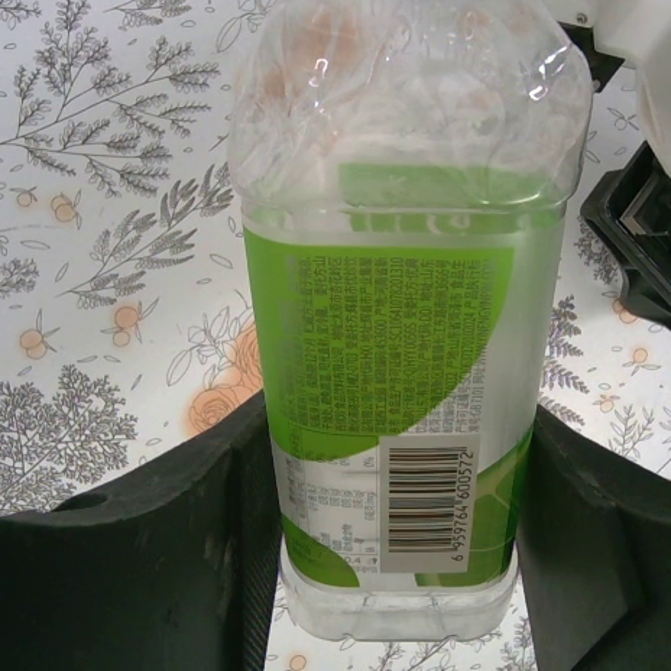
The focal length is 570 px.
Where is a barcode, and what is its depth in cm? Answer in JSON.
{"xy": [428, 482], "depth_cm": 10.0}
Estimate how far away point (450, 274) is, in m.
0.084
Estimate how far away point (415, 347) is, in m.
0.089
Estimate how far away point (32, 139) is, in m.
0.281
